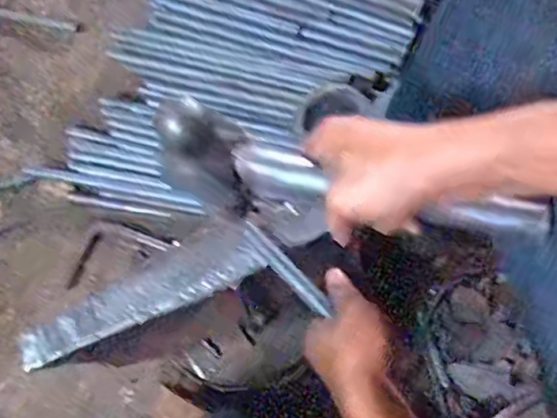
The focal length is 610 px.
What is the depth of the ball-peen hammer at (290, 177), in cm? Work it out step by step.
Opposite edges: (154, 119), (543, 237)
Physical span across the line of sight ≈ 26.3 cm
Apparent span = √((543 − 154)² + (237 − 119)²) = 407 px
Depth = focal length × physical span / apparent span = 610 × 26.3 / 407 = 39.4 cm
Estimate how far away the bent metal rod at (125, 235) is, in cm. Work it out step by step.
Opposite edges: (65, 285), (173, 239)
Physical span across the line of sight ≈ 16.8 cm
Apparent span = √((173 − 65)² + (285 − 239)²) = 117 px
Depth = focal length × physical span / apparent span = 610 × 16.8 / 117 = 87.6 cm
